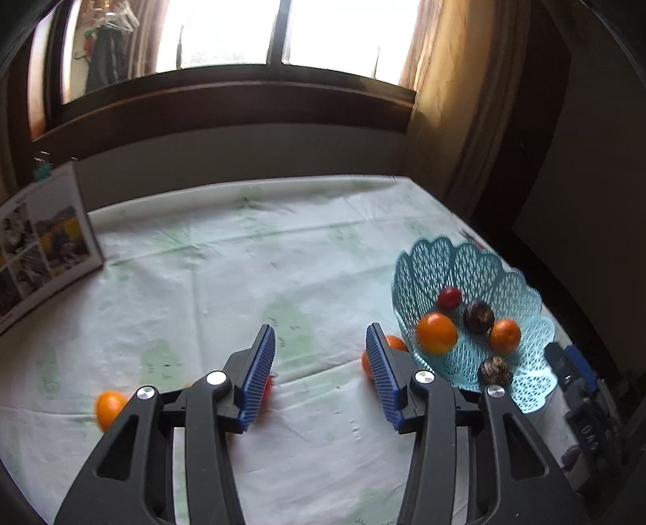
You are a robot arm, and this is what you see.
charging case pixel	no charging case in view
